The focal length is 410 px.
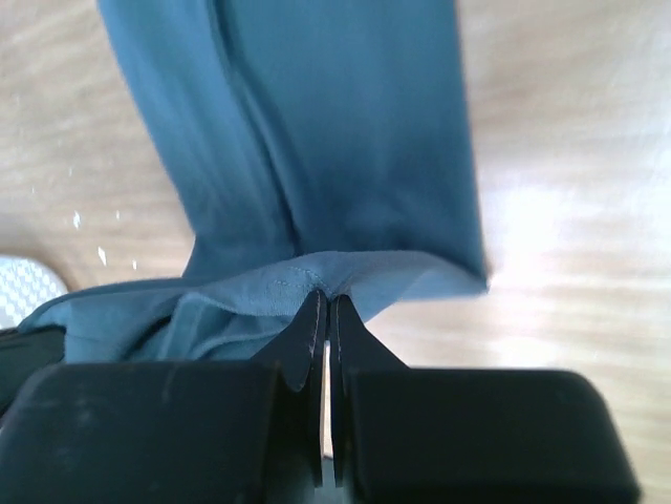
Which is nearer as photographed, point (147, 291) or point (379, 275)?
point (379, 275)

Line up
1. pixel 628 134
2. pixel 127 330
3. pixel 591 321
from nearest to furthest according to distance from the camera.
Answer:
pixel 628 134
pixel 127 330
pixel 591 321

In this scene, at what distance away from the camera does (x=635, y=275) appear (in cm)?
20.5

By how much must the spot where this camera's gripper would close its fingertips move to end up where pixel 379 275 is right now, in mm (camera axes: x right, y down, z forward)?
(21, -7, 33)

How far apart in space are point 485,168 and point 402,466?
8.08 inches

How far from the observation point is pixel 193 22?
0.784 ft

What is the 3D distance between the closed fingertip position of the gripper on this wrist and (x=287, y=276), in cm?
2.1

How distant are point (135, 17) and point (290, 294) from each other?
217mm

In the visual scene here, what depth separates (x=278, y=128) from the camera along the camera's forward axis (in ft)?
0.828

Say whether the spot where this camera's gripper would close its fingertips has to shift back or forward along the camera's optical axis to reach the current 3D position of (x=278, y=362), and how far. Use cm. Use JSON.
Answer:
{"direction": "back", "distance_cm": 6.8}

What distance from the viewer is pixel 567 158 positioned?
193 mm

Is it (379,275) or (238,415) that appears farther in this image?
(379,275)

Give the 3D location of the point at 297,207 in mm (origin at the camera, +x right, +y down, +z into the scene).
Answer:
(-26, -29, 270)

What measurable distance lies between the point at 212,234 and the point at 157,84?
11.3cm

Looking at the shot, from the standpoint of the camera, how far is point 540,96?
0.187 meters

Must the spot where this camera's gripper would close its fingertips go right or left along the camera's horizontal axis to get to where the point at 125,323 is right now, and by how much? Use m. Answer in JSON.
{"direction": "left", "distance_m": 0.106}

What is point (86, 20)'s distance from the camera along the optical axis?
28.1 centimetres

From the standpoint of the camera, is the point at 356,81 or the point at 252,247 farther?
the point at 252,247

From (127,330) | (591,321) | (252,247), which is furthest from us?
(252,247)

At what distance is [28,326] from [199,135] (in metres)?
0.152

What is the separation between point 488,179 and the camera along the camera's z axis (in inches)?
8.45

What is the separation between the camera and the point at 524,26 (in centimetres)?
17.7

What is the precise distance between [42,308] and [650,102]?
12.09 inches

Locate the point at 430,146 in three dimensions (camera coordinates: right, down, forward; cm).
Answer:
(5.0, -5.6, 21.8)

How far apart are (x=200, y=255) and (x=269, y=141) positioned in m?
0.122

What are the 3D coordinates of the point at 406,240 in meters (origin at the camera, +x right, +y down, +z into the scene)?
(0.041, -0.006, 0.246)

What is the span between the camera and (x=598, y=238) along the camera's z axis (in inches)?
8.06
